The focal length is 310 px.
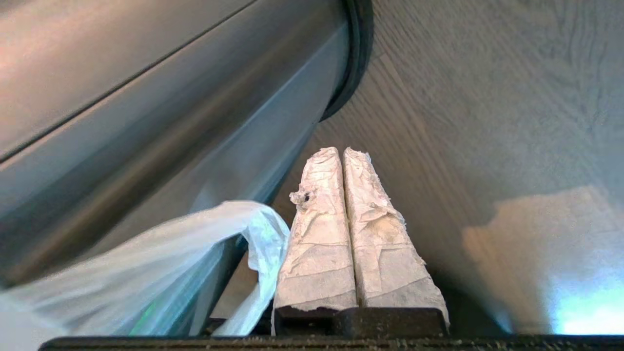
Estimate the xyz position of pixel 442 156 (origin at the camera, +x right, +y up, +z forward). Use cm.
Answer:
(14.8, 2.4, 35.9)

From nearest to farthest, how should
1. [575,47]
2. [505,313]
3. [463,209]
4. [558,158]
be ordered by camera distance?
[575,47]
[558,158]
[463,209]
[505,313]

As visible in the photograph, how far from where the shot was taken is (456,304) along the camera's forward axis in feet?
1.668

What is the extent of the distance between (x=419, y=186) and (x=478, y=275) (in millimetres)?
197

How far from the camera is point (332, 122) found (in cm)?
38.2

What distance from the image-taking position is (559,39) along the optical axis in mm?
254

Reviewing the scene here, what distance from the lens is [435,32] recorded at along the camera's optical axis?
27.9 centimetres

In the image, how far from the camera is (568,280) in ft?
1.393

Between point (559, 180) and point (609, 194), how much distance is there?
49 mm

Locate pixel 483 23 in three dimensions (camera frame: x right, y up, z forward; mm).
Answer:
(144, 130, 263)

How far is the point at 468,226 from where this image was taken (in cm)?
41.9

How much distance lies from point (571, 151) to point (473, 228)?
0.149 m

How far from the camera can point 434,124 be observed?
13.26 inches

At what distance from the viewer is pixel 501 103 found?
0.301 meters

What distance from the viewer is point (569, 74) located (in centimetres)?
26.7

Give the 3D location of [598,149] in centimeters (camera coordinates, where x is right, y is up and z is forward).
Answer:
(27.5, 2.6, 30.0)

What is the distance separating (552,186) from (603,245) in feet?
0.373

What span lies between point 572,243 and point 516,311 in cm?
18.7

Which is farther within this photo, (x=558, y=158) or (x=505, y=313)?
(x=505, y=313)

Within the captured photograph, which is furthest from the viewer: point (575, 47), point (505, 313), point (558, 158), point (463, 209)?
point (505, 313)

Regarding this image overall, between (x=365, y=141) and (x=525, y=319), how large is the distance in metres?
0.420

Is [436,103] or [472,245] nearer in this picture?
[436,103]

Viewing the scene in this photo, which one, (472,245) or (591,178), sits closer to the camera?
(591,178)
